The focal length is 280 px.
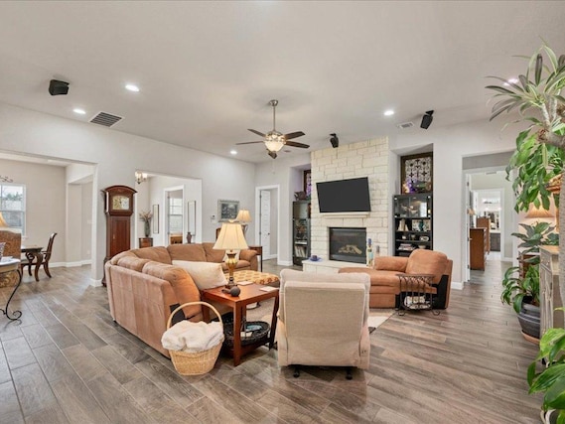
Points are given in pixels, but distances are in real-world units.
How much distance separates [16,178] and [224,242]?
25.2 feet

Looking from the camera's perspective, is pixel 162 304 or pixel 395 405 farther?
pixel 162 304

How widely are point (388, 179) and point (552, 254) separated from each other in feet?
13.6

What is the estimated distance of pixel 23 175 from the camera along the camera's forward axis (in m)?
7.48

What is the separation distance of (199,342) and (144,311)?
920mm

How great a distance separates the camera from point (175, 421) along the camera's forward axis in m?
1.86

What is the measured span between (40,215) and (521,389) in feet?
33.6

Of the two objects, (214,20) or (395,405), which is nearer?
(395,405)

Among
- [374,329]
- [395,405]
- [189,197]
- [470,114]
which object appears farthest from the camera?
[189,197]

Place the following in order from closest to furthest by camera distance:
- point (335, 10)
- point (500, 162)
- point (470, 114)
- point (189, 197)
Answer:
point (335, 10)
point (470, 114)
point (500, 162)
point (189, 197)

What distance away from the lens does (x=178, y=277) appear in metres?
2.71

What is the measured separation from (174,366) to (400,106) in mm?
4664

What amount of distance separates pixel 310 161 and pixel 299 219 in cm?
172

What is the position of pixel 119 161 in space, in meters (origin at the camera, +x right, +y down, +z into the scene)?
(-3.39, -1.06, 5.90)

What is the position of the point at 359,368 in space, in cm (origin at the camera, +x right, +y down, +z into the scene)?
(70, 141, 244)

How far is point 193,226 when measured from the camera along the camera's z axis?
7.96 metres

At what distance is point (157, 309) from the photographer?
2.68 metres

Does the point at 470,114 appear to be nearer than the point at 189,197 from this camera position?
Yes

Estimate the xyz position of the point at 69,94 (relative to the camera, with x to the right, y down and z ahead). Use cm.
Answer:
(-315, -173, 421)

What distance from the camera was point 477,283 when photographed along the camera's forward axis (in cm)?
567

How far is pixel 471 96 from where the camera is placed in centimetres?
397

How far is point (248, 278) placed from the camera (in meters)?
3.81

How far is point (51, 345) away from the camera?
9.99 ft
